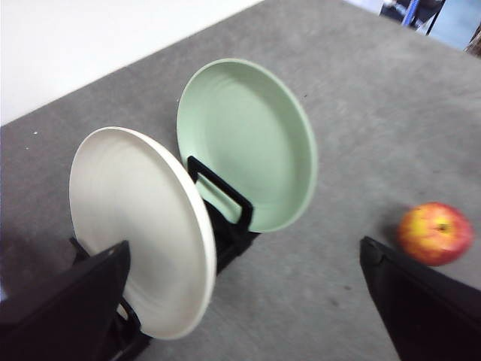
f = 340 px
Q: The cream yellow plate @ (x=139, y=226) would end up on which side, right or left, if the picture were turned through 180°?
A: Right.
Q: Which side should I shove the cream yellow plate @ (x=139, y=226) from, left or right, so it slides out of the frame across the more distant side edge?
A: Left.
